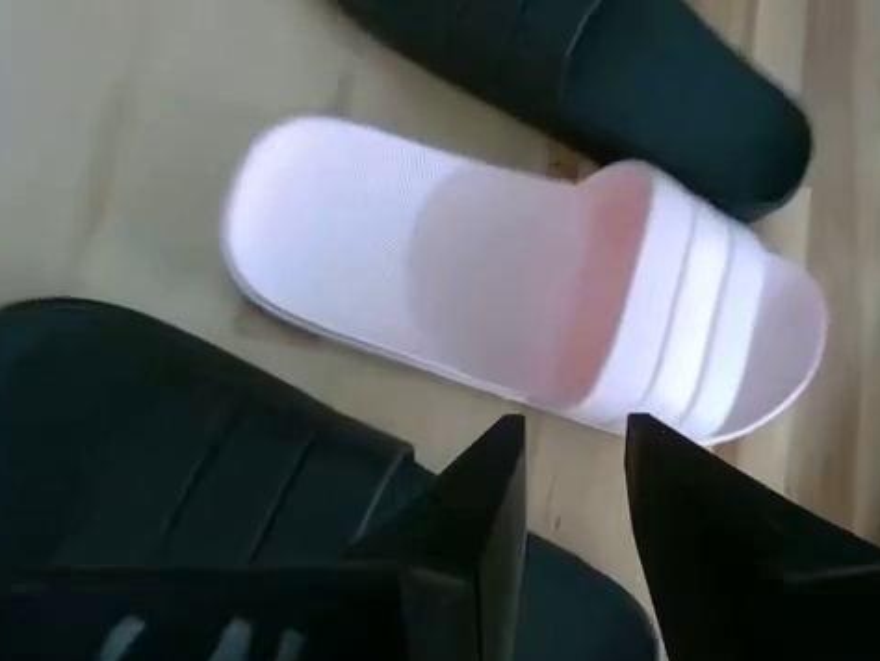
(1) In the real world, how wide is the pink slide @ 587,298? Report lengths in centimetres. Tell me briefly.
Solution: My estimate is 8.5 cm.
(2) Could you work out the distance between the pink slide @ 587,298 and the black slide @ 617,75? Report lengths in centimetres. Tell me briefly.
Solution: About 10.0 cm apart.
(3) Before I go further, how long is the pink slide @ 587,298? Report lengths in centimetres. Tell me briefly.
Solution: 24.5 cm end to end.
